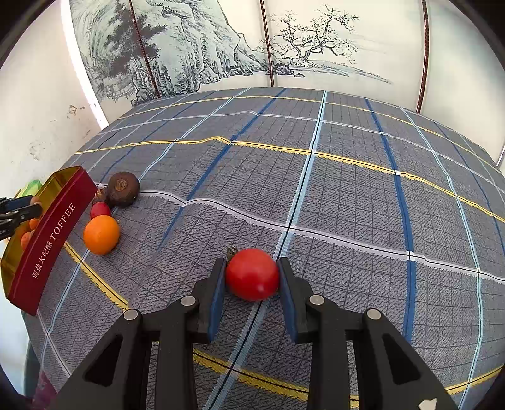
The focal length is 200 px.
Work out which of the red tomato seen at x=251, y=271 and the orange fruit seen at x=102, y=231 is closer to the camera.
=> the red tomato
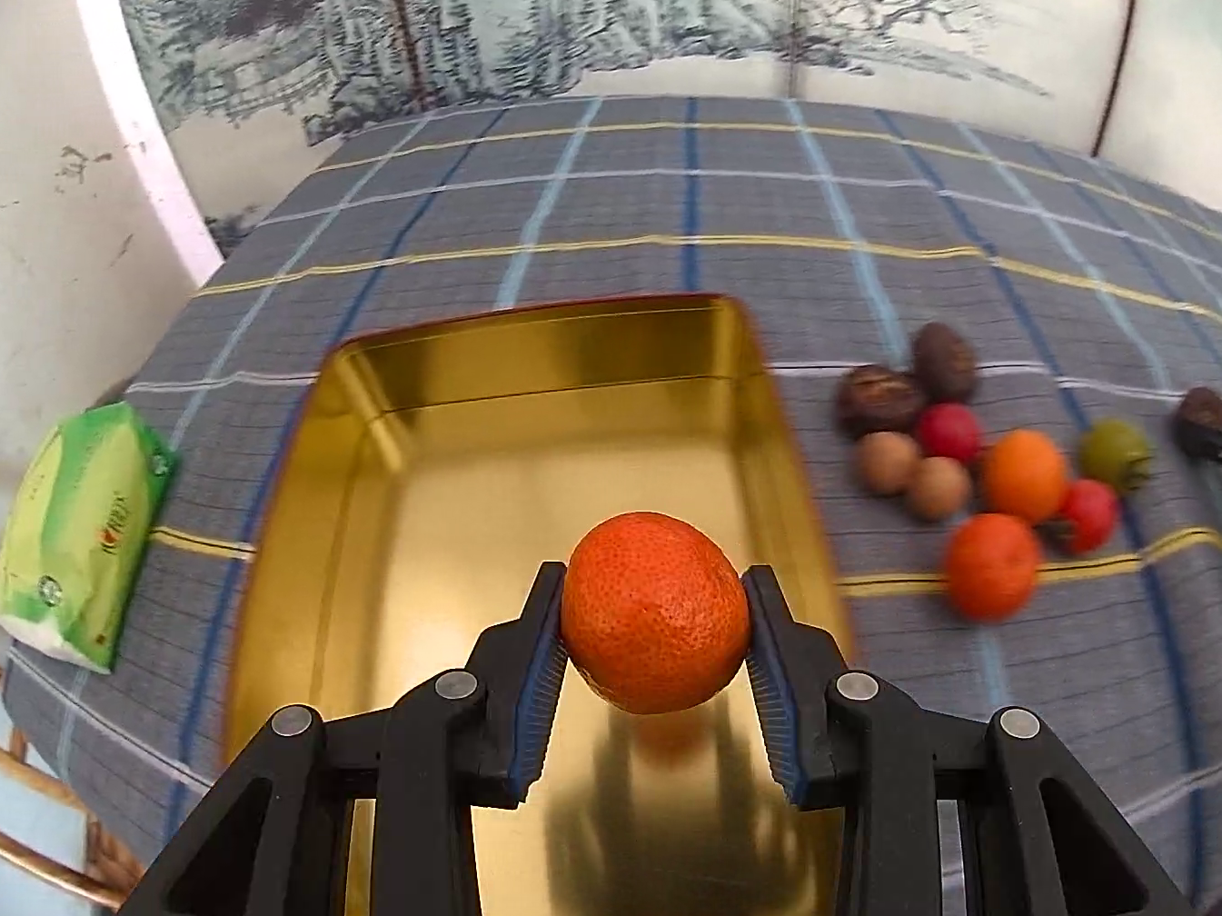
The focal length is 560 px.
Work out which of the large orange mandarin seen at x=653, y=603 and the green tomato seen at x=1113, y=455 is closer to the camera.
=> the large orange mandarin
